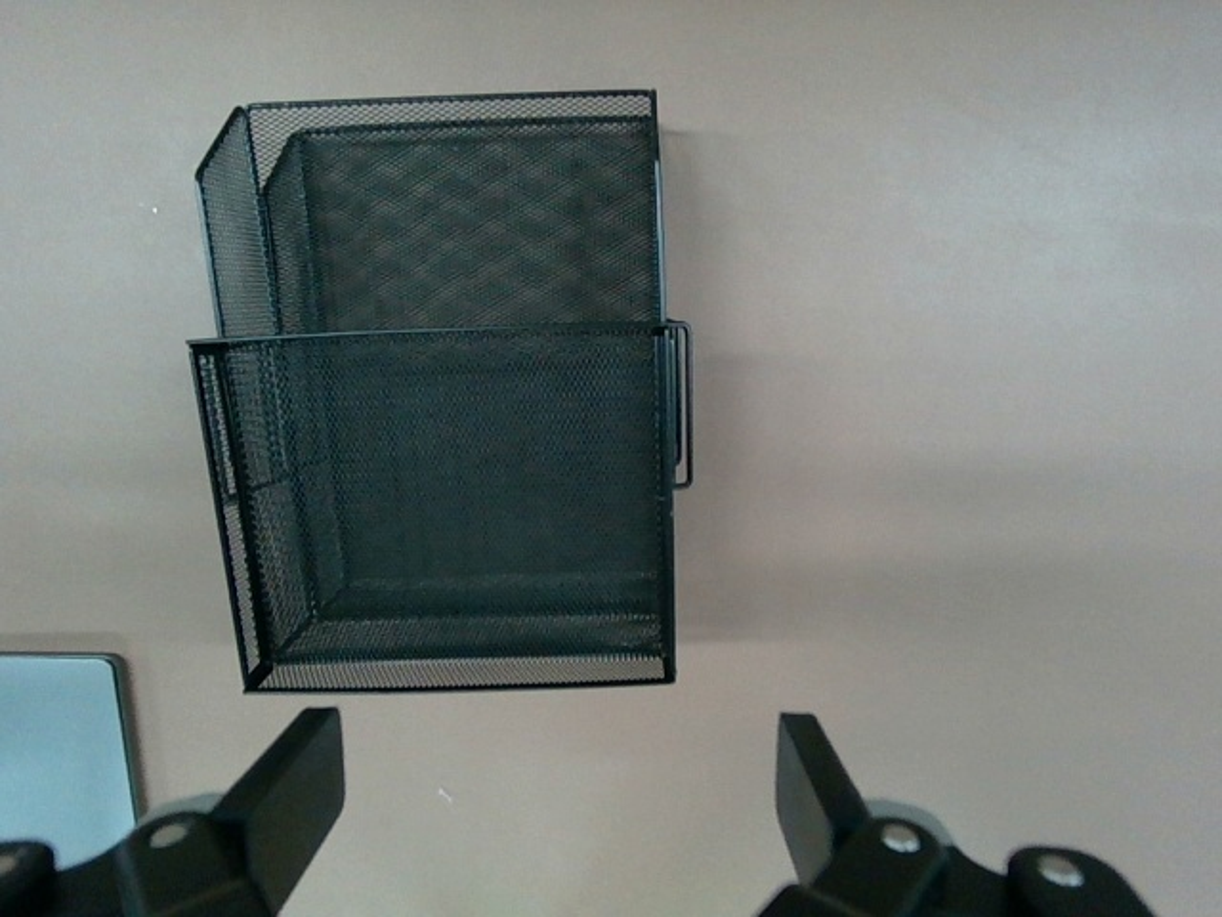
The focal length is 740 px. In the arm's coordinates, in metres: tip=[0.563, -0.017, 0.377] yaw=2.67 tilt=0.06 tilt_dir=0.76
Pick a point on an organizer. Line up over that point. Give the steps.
Organizer: pixel (443, 377)
Going straight down, the gripper lands at: (606, 453)
Error right in the image ≈ -0.114 m
Error up in the image ≈ 0.056 m
Image right, in the arm's axes = (cos(yaw), sin(yaw)) = (cos(2.67), sin(2.67)) = (-0.891, 0.454)
Image up, in the arm's axes = (-sin(yaw), cos(yaw)) = (-0.454, -0.891)
Move = error right · image right + error up · image up = -0.114 · (-0.891, 0.454) + 0.056 · (-0.454, -0.891) = (0.076, -0.102) m
Target = tip + move = (0.563, -0.017) + (0.076, -0.102) = (0.639, -0.119) m
Length of the move = √(0.076² + (-0.102)²) = 0.127 m
Already lined up (within 0.02 m)? 0.127 ≥ 0.02, so no
